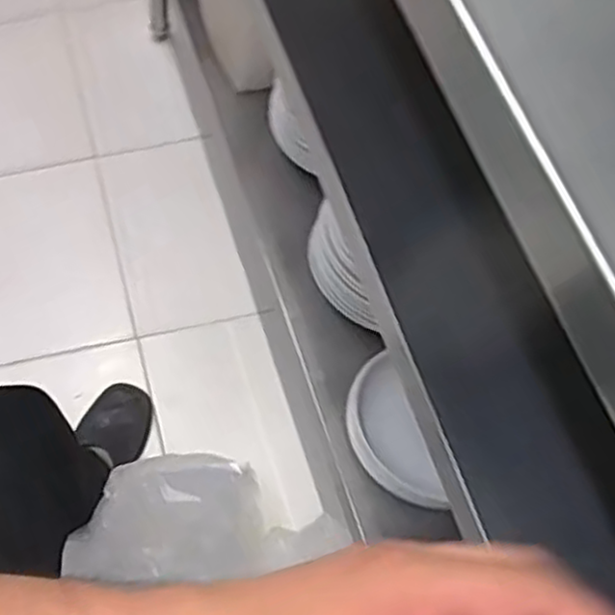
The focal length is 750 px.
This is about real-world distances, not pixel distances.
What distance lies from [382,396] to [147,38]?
3.397 feet

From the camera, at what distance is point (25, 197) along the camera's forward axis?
1.417m

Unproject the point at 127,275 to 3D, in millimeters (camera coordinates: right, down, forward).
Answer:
(-339, -60, 1375)

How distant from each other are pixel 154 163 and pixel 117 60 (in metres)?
0.366

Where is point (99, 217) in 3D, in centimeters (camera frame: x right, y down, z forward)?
(-40.6, -17.4, 142.8)

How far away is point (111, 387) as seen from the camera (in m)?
1.215

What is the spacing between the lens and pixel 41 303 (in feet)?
4.300

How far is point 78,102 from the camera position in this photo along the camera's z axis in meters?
1.756

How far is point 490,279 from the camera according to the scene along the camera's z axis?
76.0 centimetres

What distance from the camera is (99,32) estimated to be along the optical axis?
167.7 cm

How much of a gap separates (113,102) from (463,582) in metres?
1.691

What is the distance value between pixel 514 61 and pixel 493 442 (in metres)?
0.369

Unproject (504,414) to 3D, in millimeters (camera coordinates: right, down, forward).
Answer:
(173, 103, 736)

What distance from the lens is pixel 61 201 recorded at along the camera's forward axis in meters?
1.425

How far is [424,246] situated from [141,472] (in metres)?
0.447

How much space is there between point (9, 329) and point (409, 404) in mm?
715

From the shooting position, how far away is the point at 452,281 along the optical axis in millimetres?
779

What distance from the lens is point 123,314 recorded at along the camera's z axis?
1.321 m
